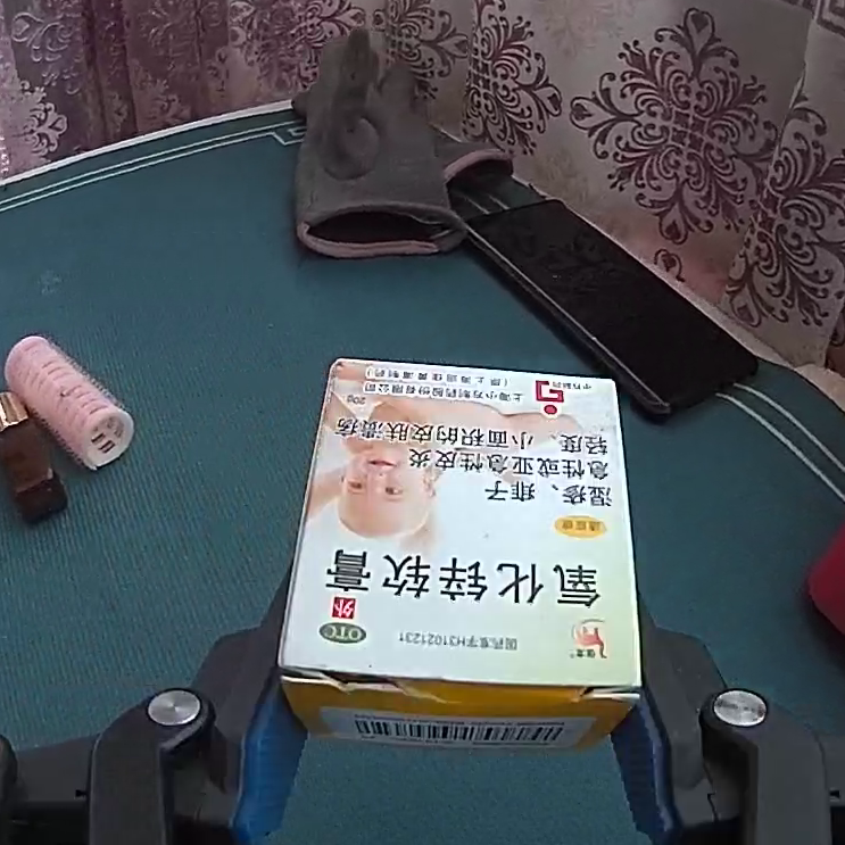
- Suppose the fingers open to 10 cm. Is the box at column 463, row 581 narrow enough to slip between them? Reply YES or NO.
- YES
- Does the box at column 463, row 581 need to move down or up in the image so that it reaches the phone?
- up
- What depth direction, closer to the camera or farther from it, takes the phone to the small brown bottle?
- closer
- To get the box at column 463, row 581 over to the phone, would it have to move closer to the camera or farther from the camera?
- farther
